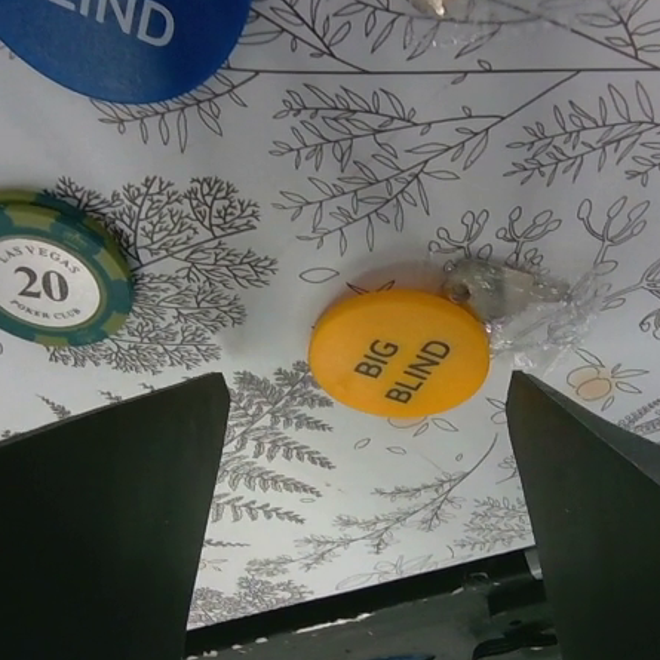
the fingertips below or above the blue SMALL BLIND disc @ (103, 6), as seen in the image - below
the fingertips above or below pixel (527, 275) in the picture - below
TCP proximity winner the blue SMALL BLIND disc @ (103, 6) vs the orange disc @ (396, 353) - the orange disc
